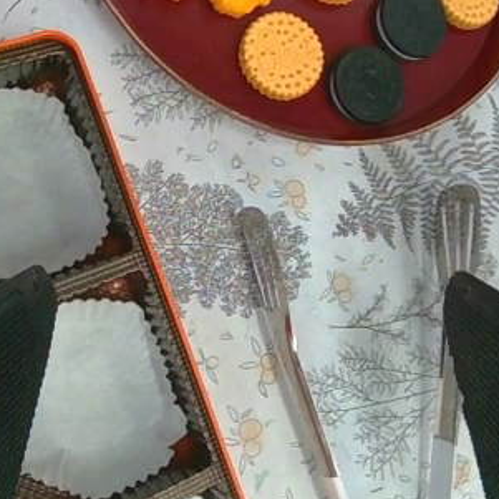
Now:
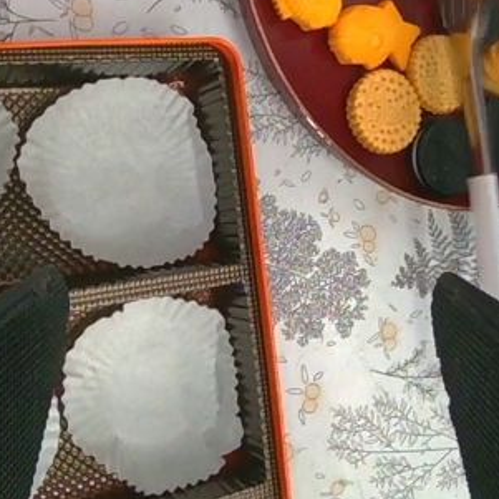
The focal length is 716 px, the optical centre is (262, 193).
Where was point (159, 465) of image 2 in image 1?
[108, 467]
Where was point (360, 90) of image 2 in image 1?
[248, 41]
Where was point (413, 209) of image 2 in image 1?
[340, 153]
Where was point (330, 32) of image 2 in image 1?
out of view
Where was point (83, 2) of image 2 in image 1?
out of view
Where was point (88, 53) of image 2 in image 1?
out of view
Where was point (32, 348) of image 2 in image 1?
on the gripper
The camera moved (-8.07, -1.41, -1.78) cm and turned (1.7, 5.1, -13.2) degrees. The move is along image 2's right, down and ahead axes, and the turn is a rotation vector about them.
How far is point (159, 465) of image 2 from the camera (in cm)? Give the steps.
Same point in image 1: (108, 467)
Lens distortion: small
Corrected for the turn = (108, 467) rotated by (-1.7, -5.1, 13.2) degrees = (-26, 448)
Shift in x = -26 - 159 = -185 px
Pixels from centre = -26 - 262 = -288 px
Depth = (focal length × move right - pixels from centre × move ahead) / shift = (716 × (-8.07) - (-288) × (-1.78)) / (-185) = (-5778.12 - 512.64) / (-185) = -6290.76 / (-185) = 34.0 cm
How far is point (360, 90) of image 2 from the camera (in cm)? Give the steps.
Same point in image 1: (248, 41)
Lens distortion: small
Corrected for the turn = (248, 41) rotated by (-1.7, -5.1, 13.2) degrees = (217, 56)
Shift in x = 217 - 360 = -143 px
Pixels from centre = 217 - 262 = -45 px
Depth = (focal length × move right - pixels from centre × move ahead) / shift = (716 × (-8.07) - (-45) × (-1.78)) / (-143) = (-5778.12 - 80.1) / (-143) = -5858.22 / (-143) = 41.0 cm
